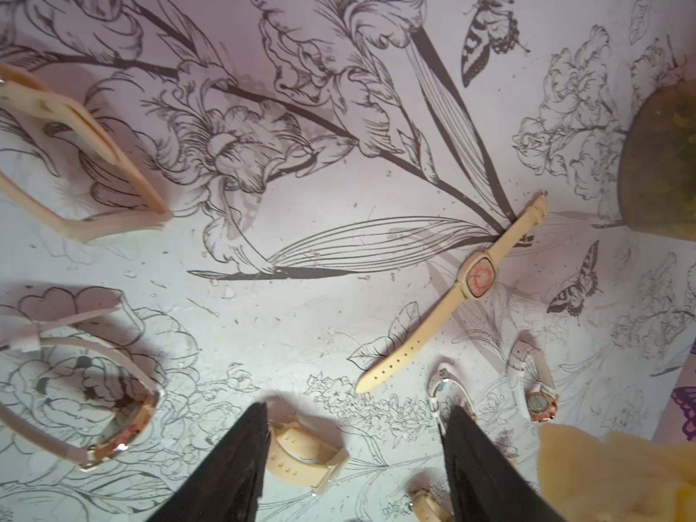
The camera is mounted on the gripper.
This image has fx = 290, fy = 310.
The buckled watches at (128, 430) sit 121 mm from the gripper's fingertips.
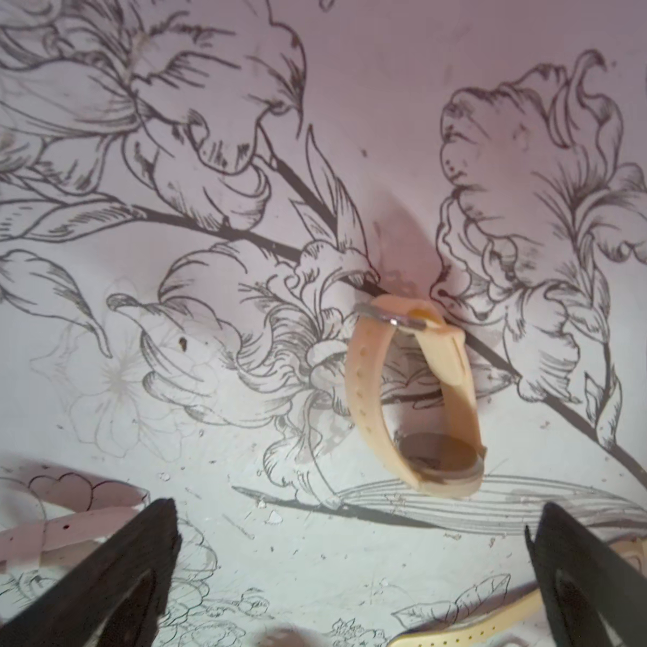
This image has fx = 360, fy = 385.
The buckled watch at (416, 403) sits 56 mm from the gripper's fingertips.
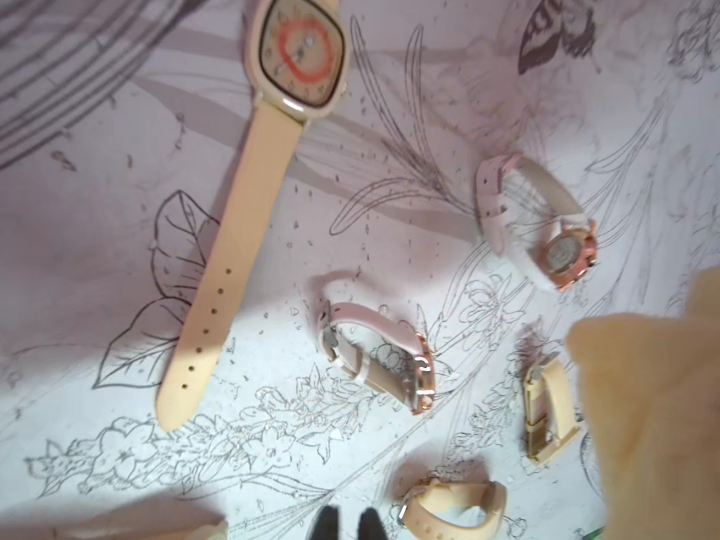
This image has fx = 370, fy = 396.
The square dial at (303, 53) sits 136 mm from the gripper's fingertips.
